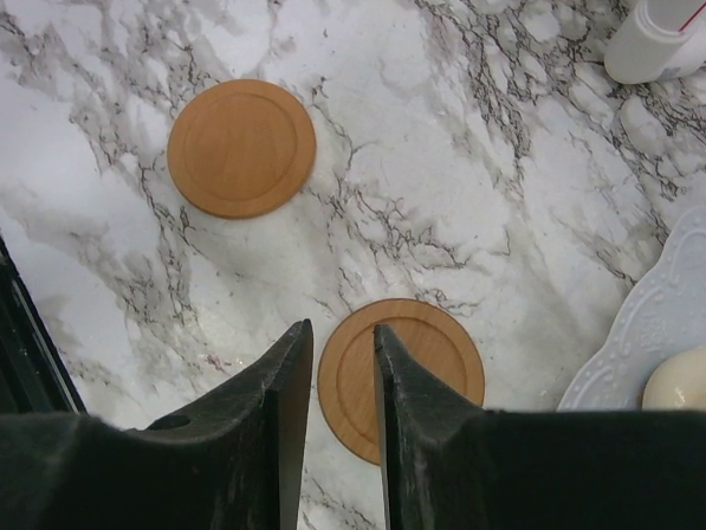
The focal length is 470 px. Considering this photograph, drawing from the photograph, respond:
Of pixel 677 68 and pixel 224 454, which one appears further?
pixel 677 68

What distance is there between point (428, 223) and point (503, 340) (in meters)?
0.079

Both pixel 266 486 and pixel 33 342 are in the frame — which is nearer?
pixel 266 486

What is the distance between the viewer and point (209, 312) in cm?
26.7

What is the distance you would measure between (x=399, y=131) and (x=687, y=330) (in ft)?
0.652

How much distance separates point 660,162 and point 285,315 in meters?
0.241

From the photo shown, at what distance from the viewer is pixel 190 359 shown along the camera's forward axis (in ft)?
0.860

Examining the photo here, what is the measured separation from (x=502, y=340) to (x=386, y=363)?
166 mm

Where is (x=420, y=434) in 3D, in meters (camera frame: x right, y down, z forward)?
(0.009, 0.023, 0.063)

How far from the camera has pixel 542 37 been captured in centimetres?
29.6

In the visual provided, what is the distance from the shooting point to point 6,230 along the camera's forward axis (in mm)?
284

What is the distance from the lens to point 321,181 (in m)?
0.281

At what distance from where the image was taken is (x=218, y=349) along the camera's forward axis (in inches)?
10.34

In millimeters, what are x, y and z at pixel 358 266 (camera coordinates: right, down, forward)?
(3, 1, 269)

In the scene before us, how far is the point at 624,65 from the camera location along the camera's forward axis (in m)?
0.264

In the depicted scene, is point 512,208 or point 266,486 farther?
point 512,208

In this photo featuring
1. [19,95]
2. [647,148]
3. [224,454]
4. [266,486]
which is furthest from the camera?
[19,95]

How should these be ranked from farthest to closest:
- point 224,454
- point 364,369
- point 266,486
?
1. point 364,369
2. point 266,486
3. point 224,454

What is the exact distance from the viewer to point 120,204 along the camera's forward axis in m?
0.284

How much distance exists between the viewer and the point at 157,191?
0.934 ft

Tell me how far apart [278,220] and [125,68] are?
0.148m

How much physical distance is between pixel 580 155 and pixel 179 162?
0.793ft

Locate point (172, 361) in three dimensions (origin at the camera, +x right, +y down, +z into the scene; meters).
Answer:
(-0.103, 0.055, 0.262)
